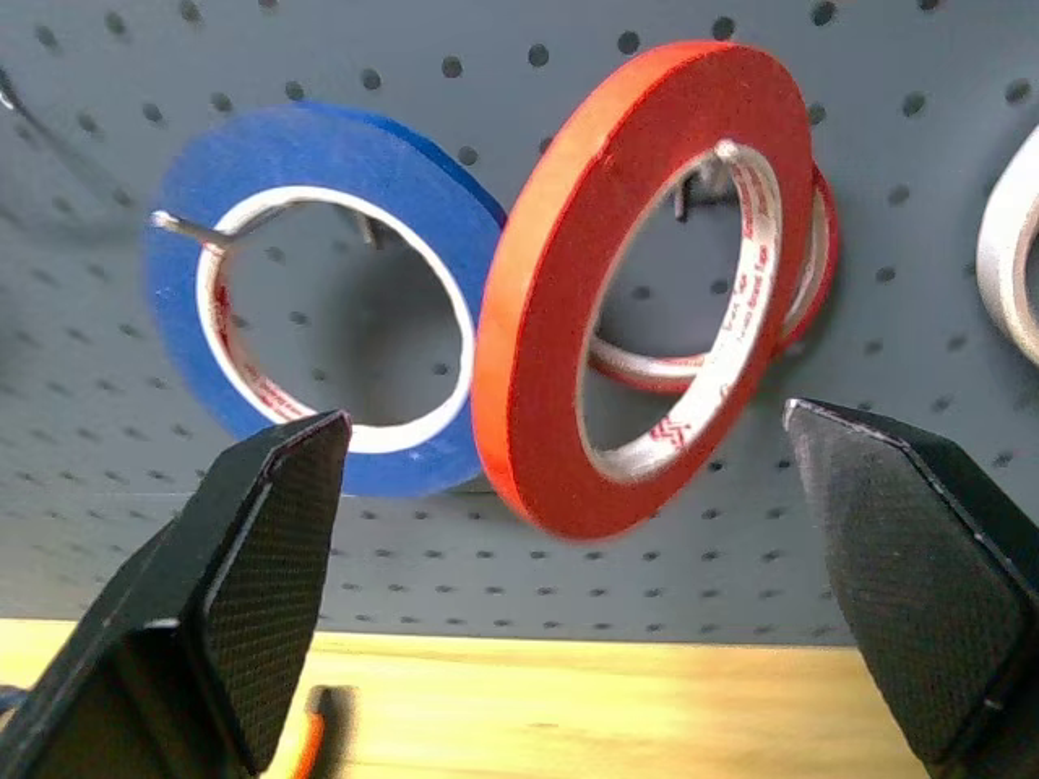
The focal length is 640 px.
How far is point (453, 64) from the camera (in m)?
0.169
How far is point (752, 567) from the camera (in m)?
0.273
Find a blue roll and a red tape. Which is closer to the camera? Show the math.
Blue roll: pixel (283, 154), depth: about 14.5 cm
Red tape: pixel (684, 104), depth: about 11.4 cm
Comparison: 11.4 < 14.5
Closer to the camera: red tape
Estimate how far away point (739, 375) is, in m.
0.181
